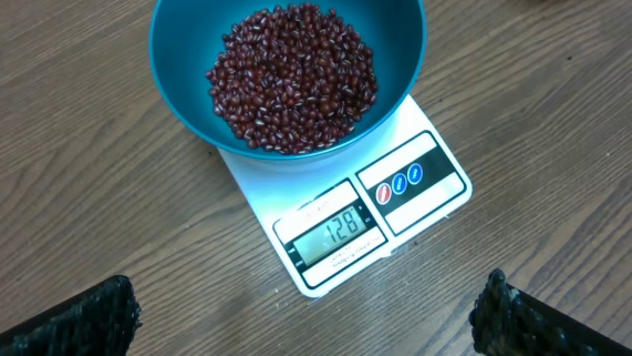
Prompt: fingertips to the bowl seen at [178, 36] under 20 inches? Write 1 for yes and 0 for no.
Response: 1

Prompt: Please say if the scale seen at [427, 195] is on the left or right of the tool.
Response: I'm going with right.

Prompt: camera to the scale seen at [427, 195] distance pls
Response: Roughly 10.6 inches from the viewpoint.

